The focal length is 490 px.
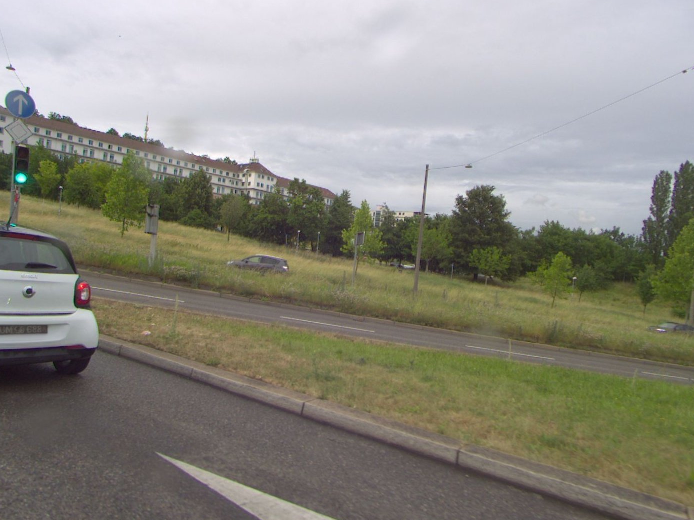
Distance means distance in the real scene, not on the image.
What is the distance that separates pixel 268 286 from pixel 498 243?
5978 cm

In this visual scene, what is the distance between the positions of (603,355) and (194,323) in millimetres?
17041

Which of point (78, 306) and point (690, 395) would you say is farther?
point (690, 395)

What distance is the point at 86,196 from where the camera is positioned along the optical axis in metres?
71.4

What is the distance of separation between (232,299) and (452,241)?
62.8 m

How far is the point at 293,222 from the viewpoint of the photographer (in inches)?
3048

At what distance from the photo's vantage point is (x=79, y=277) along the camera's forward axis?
4975 mm

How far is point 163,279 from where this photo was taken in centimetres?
1894

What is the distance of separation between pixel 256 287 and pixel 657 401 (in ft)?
47.9

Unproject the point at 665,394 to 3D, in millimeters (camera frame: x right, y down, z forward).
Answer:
(6046, 2473, 9631)

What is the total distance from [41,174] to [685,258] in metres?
68.9

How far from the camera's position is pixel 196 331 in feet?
29.2

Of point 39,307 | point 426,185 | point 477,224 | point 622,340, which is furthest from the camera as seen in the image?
point 477,224

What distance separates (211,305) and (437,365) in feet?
28.6

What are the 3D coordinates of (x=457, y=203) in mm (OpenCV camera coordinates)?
(17177, -8543, 77615)

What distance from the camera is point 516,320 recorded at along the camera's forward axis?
69.8ft

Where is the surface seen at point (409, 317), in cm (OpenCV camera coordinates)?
(247, 222, 1977)

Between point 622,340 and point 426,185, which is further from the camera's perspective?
point 426,185

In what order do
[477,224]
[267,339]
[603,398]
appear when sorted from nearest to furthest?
[603,398]
[267,339]
[477,224]

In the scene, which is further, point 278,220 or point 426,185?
point 278,220

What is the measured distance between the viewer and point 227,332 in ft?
30.9

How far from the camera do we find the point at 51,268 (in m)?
4.70

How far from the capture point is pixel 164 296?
16.0 metres
